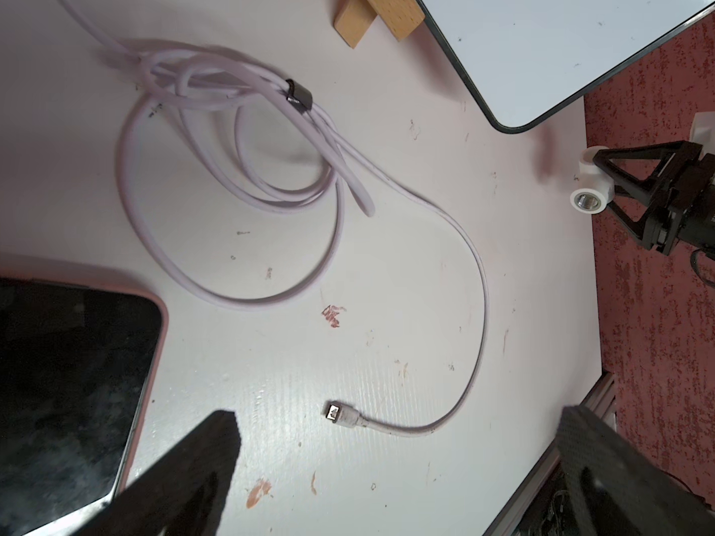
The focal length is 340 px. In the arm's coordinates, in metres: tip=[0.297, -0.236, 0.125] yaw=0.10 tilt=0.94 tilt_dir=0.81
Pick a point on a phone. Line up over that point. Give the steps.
Phone: pixel (38, 356)
Where the gripper would land: (237, 351)
Offset right in the image ≈ -0.072 m
Offset up in the image ≈ 0.012 m
Image right, in the arm's axes = (cos(yaw), sin(yaw)) = (cos(0.10), sin(0.10)) = (0.995, 0.100)
Image up, in the arm's axes = (-sin(yaw), cos(yaw)) = (-0.100, 0.995)
Move = offset right × image right + offset up × image up = -0.072 × (0.995, 0.100) + 0.012 × (-0.100, 0.995) = (-0.073, 0.005) m
Target = tip + move = (0.297, -0.236) + (-0.073, 0.005) = (0.224, -0.231) m
Length of the move = √((-0.073)² + 0.005²) = 0.073 m
Lined up before the move (within 0.02 m)? 0.073 ≥ 0.02, so no
